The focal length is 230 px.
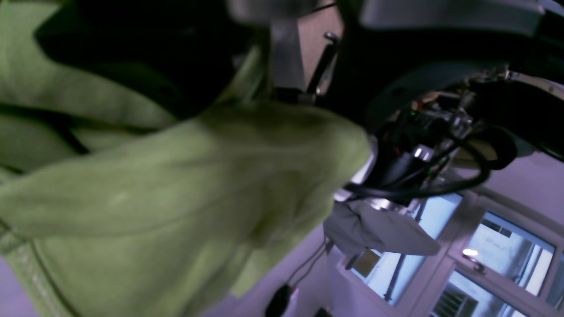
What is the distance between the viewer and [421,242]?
0.958 meters

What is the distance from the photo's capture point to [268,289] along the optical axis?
60.5 centimetres

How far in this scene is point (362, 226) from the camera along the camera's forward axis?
0.939 metres

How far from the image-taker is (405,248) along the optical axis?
37.30 inches

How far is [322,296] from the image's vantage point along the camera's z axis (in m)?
1.058

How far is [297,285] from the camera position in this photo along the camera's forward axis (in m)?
0.737

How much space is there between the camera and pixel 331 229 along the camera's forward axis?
0.973 m

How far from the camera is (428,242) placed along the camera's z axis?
96.4cm
